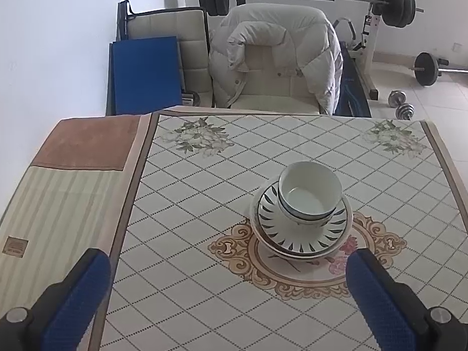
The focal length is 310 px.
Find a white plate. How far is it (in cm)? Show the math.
Location: (292, 239)
Edge pixels: (250, 212), (349, 234)
Size in the image = sqrt((349 - 250)^2 + (234 - 212)^2) = 101 px
Physical size: about 19.4 cm
Distance = focal length * physical size / size in the image = 310 * 19.4 / 101 = 59.5 cm
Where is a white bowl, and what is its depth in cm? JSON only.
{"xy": [308, 187], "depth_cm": 57.2}
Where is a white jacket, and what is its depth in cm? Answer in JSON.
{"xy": [300, 36], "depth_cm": 116.4}
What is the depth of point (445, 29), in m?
2.02
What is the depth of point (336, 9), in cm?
204.8
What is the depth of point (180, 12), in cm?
121.8
